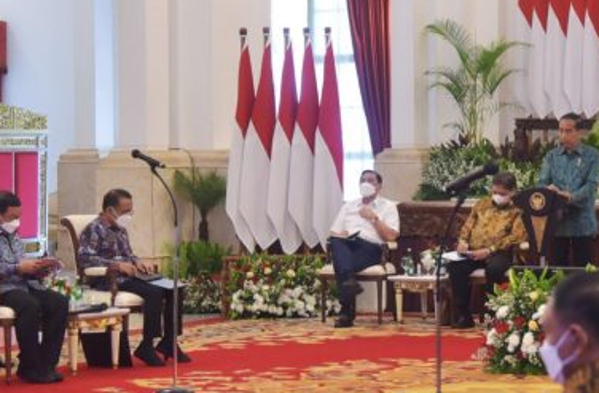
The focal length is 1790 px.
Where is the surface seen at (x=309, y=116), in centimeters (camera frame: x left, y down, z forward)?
(-10, -76, 1713)

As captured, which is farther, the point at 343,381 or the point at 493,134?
the point at 493,134

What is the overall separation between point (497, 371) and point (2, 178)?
998cm

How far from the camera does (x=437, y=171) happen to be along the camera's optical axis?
19730 millimetres

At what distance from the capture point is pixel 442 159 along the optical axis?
1972 centimetres

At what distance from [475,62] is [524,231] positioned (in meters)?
5.13

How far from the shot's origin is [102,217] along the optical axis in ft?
43.2

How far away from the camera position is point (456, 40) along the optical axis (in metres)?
20.1

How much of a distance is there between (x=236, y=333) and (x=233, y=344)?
923 millimetres

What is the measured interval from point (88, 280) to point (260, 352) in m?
1.51

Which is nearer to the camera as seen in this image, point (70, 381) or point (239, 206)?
point (70, 381)

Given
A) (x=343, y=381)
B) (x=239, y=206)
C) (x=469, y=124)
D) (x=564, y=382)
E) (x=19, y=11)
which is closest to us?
(x=564, y=382)

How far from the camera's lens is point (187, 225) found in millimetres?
17582

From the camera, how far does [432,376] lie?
12053 mm

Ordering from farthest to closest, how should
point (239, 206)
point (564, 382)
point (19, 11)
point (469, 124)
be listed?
point (19, 11), point (469, 124), point (239, 206), point (564, 382)

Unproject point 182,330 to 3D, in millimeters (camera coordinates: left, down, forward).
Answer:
(999, 1142, 15217)

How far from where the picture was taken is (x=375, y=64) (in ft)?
75.7

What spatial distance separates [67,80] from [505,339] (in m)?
12.9

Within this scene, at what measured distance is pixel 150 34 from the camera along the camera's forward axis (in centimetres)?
1731

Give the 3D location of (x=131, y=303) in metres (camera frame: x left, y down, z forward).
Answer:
(1.22, 0.77, 12.92)

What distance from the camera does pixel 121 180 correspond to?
17.2m

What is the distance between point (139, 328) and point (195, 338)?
2.61ft
